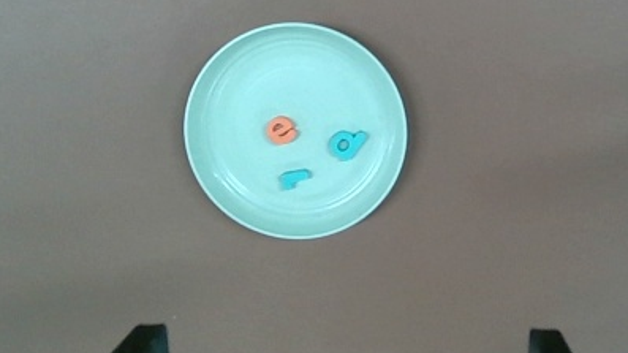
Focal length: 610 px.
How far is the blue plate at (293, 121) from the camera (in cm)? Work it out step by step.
Physical size ≈ 19.8 cm
Edge pixels: (185, 131), (407, 131)
Size in pixels = 407 - 185 = 222 px
Distance from the camera = focal length · physical size / size in pixels = 610 · 19.8 / 222 = 54.4 cm
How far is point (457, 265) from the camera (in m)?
0.60
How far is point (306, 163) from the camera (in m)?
0.57
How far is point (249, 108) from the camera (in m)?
0.56
